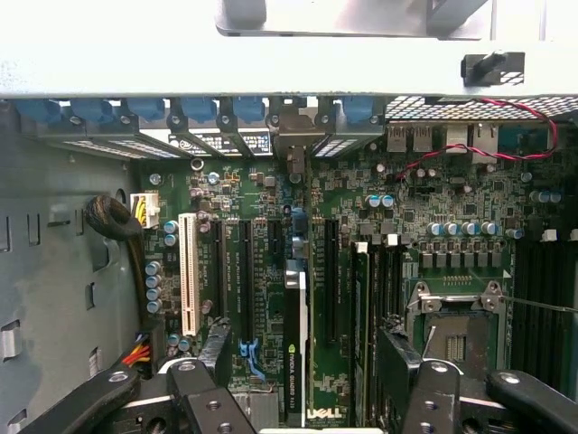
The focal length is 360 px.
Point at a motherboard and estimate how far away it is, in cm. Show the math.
Pixel: (346, 249)
Edges: (149, 306), (515, 264)
Apparent size = √((515 − 149)² + (306 − 264)²) = 368 px
True size ≈ 27.2 cm
Distance from the camera = focal length × true size / apparent size = 360 × 27.2 / 368 = 26.6 cm
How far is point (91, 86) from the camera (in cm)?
10.5
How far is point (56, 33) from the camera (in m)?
0.258
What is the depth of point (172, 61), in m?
0.104
